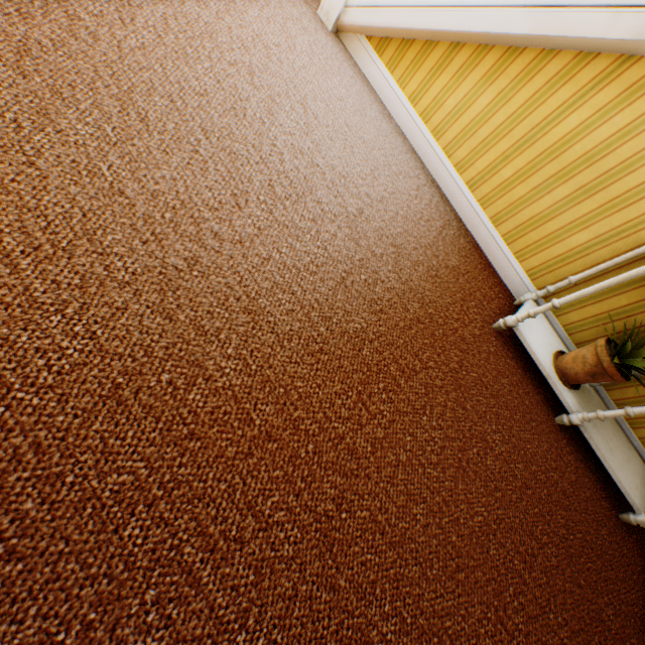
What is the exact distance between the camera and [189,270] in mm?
1276

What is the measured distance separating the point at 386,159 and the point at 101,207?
1884 mm

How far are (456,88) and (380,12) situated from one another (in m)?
0.81

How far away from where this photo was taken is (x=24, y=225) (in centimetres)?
105

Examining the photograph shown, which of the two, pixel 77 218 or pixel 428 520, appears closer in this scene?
pixel 77 218

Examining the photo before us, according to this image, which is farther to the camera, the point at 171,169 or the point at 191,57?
the point at 191,57

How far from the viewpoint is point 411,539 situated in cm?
133

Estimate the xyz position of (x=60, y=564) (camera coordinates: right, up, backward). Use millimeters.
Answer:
(-661, -613, -815)

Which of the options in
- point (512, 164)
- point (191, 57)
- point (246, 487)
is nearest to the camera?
point (246, 487)

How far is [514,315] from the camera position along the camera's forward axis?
2104mm

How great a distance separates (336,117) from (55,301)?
2028 mm

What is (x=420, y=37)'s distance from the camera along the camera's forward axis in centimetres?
229

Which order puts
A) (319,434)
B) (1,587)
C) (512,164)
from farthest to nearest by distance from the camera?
(512,164)
(319,434)
(1,587)

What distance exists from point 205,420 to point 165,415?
0.13 m

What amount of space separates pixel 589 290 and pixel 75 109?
2.58 metres

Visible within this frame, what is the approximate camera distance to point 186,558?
0.94m

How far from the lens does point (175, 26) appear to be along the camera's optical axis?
175cm

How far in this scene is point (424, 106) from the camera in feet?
8.05

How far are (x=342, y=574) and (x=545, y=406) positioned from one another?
5.99 ft

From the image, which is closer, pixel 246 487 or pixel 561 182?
pixel 246 487

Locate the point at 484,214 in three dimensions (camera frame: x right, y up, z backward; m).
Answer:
(1.24, 0.83, -2.46)

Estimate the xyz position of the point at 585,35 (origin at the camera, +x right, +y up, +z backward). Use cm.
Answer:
(141, 154, -173)

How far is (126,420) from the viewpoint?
0.99 metres
